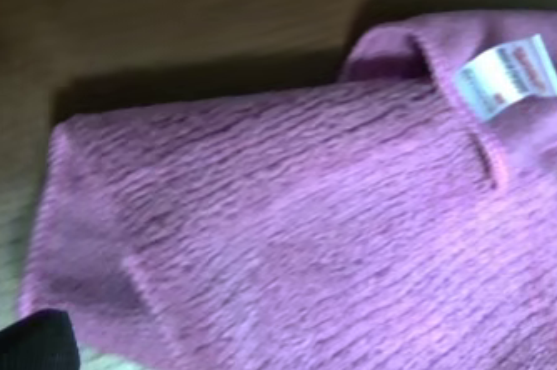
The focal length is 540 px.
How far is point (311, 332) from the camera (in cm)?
17.9
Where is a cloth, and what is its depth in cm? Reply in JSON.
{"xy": [346, 252], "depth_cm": 17.9}
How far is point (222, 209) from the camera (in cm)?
15.0
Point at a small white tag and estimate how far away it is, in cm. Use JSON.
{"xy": [509, 74], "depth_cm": 17.7}
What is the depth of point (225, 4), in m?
0.17
